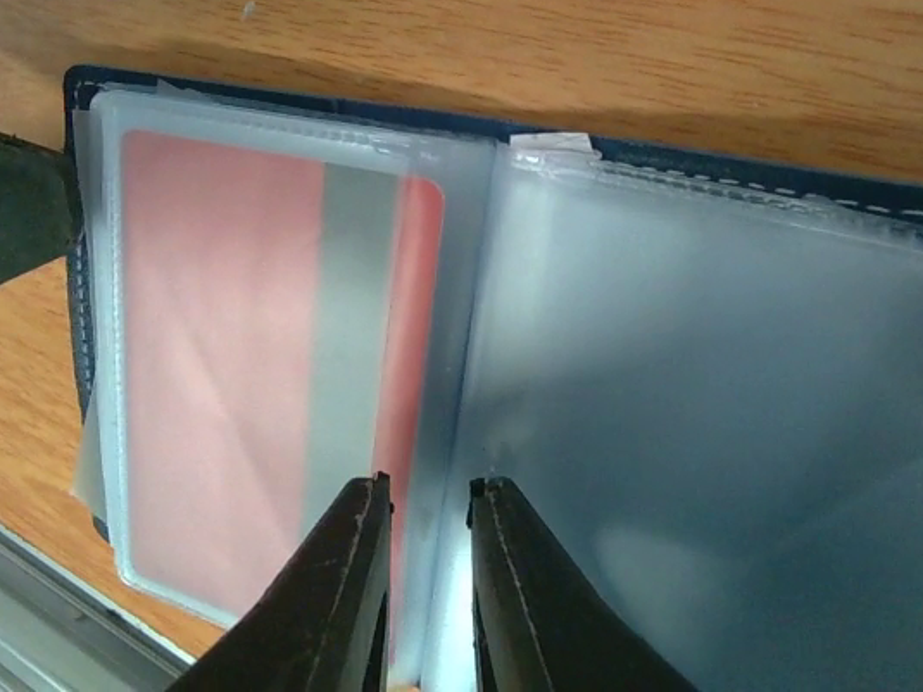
The tool-frame vertical offset from the gripper line to the pinkish-red credit card @ (225, 330) comes out to 19mm up.
The lateral offset of the pinkish-red credit card @ (225, 330) from the gripper fingertips is 31mm to the left.
The forward distance from the fingertips along the gripper's pointing direction to the pinkish-red credit card @ (225, 330) is 18mm.
